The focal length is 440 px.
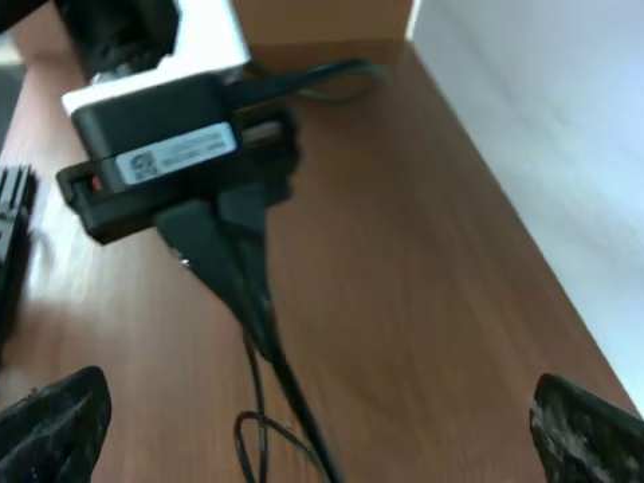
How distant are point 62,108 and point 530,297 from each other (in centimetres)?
84.2

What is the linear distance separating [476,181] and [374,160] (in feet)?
0.592

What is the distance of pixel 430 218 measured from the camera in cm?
69.2

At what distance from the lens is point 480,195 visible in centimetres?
73.3

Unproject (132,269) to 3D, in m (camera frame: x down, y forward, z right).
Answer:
(0.037, 0.592, -0.257)

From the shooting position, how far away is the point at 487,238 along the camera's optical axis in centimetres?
67.6

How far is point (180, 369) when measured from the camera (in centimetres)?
51.4

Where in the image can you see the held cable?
[298, 397]

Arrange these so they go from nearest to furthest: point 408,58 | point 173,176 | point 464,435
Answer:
point 173,176 → point 464,435 → point 408,58

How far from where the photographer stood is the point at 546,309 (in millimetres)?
606

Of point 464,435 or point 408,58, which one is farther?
point 408,58

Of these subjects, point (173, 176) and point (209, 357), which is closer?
point (173, 176)

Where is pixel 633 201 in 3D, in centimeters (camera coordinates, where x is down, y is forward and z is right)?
(-4.6, 49.8, 36.2)

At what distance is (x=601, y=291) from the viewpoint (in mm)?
560

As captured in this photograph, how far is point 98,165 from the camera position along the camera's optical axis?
15.5cm

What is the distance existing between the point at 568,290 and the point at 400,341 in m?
0.266

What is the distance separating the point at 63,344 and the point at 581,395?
57.6 cm

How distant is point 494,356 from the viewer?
21.91 inches
